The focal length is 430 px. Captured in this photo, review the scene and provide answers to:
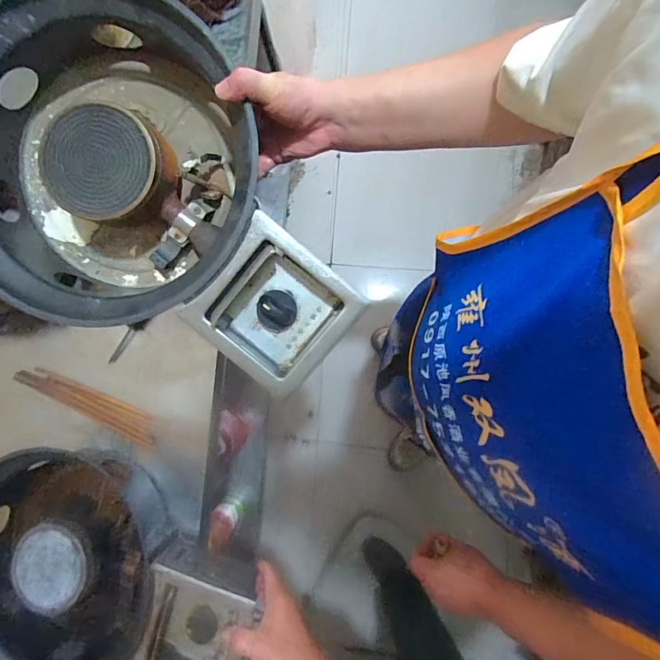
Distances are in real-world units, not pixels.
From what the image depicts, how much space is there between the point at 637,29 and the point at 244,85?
0.285 meters

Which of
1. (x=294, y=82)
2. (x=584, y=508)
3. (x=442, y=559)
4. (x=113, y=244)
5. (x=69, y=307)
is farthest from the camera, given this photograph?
(x=442, y=559)

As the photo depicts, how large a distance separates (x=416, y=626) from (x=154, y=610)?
1006mm

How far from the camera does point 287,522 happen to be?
4.694 feet

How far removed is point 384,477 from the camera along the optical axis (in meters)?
1.454

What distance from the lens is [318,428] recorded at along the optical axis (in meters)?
1.465

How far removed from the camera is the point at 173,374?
28.09 inches

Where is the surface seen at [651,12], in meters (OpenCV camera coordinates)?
(0.157, -0.158, 0.210)

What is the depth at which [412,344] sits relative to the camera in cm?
47.0

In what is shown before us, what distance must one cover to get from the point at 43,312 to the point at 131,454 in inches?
14.82

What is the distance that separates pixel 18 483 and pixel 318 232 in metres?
1.049

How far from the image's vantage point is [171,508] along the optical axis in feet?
2.332

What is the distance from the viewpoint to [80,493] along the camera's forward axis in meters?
0.695

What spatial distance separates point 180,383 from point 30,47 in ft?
1.649

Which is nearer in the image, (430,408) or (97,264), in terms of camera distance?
(430,408)

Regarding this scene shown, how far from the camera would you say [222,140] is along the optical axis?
1.573 feet

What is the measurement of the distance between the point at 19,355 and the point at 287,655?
63.4 centimetres

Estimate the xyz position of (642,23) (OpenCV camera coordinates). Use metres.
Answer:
(0.156, -0.156, 0.214)

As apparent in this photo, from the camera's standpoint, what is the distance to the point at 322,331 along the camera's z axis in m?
0.434

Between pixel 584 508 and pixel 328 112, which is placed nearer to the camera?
pixel 584 508

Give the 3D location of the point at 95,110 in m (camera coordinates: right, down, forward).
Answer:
(-0.236, -0.221, 0.386)

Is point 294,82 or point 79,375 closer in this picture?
point 294,82

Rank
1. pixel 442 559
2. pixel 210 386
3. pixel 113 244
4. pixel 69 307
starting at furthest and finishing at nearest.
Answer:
pixel 210 386 → pixel 442 559 → pixel 113 244 → pixel 69 307
